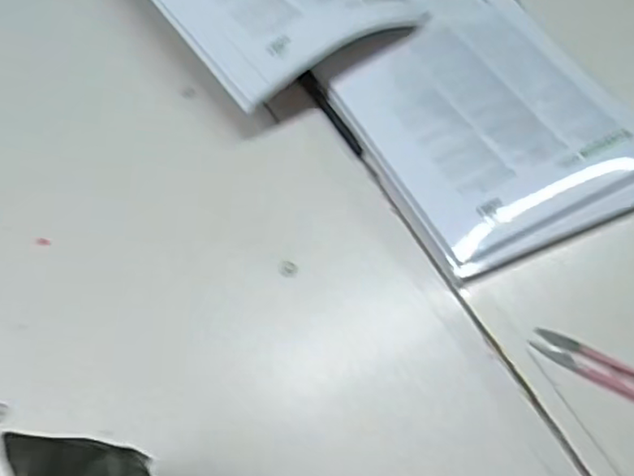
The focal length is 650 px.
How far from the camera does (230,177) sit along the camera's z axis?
584 millimetres

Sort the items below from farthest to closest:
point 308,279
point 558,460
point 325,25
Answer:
point 325,25
point 308,279
point 558,460

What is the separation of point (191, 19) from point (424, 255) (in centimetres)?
32.1

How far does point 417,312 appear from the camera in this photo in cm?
51.4

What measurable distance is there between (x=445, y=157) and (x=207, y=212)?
216 mm

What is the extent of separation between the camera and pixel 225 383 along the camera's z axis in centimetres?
49.8

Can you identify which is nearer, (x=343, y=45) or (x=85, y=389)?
(x=85, y=389)

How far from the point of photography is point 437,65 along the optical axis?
0.61 metres

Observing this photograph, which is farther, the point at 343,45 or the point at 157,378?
the point at 343,45

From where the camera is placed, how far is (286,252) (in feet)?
1.79

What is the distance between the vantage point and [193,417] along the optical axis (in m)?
0.49

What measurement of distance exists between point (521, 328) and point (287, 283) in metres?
0.19

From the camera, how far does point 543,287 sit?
52.6 cm

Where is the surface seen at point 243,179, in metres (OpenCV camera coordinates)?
(-0.067, -0.054, 0.582)

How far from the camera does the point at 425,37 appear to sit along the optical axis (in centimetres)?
62.7

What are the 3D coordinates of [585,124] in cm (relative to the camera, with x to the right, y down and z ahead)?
(24.4, -10.3, 57.8)

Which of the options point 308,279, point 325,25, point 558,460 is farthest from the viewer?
point 325,25

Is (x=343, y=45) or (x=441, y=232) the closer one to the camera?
(x=441, y=232)

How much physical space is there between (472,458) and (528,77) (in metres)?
0.36

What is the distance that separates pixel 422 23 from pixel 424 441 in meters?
0.40

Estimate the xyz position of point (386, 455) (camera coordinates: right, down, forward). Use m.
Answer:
(0.050, 0.153, 0.467)

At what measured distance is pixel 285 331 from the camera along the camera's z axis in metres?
0.51

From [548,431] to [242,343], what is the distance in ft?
0.77
